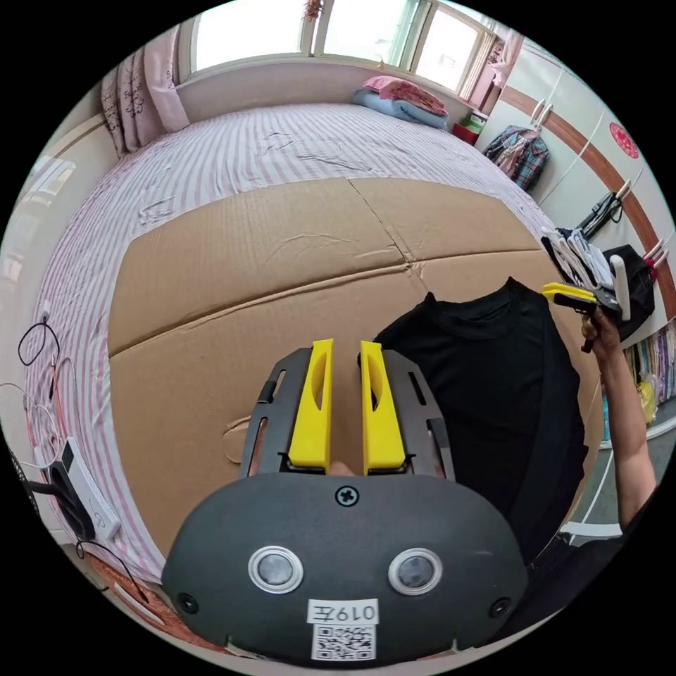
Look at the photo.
[INFO] 3D dist pixel (358, 395) to pixel (216, 410): 17.0 centimeters
[INFO] pixel (205, 270) distance from lens: 24.7 centimeters
[INFO] pixel (377, 330) depth: 25.2 centimeters
[INFO] line length pixel (314, 318) to pixel (377, 330): 8.2 centimeters
[INFO] pixel (314, 318) or pixel (384, 203) farther away: pixel (384, 203)
[INFO] dist pixel (463, 228) to pixel (384, 203): 19.9 centimeters
